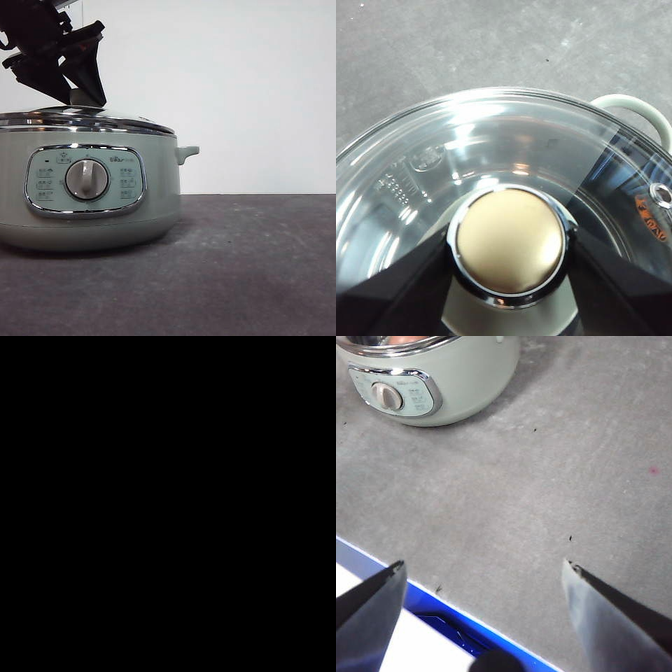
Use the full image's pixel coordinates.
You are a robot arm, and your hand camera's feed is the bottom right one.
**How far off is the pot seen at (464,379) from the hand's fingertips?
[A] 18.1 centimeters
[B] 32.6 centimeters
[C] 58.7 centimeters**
[B] 32.6 centimeters

